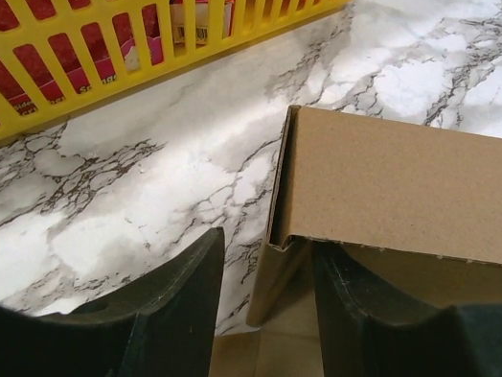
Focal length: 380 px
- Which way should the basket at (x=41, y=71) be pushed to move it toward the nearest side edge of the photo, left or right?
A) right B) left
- B
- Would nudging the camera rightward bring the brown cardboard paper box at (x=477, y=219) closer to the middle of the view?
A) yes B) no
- A
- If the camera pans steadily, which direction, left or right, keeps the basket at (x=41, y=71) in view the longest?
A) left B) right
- A
